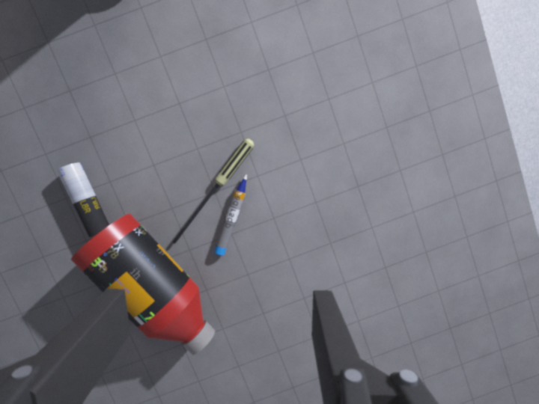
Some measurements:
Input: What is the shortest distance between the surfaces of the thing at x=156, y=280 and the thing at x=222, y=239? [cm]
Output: 3.4
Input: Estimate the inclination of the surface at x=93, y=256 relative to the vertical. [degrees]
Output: 87
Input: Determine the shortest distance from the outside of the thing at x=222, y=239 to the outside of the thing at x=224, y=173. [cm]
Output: 1.0
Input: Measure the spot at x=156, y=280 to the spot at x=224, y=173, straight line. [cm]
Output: 11.6
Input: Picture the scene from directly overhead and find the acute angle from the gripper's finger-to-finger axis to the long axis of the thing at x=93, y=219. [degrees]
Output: 68
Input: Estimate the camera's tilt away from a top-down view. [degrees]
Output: 8
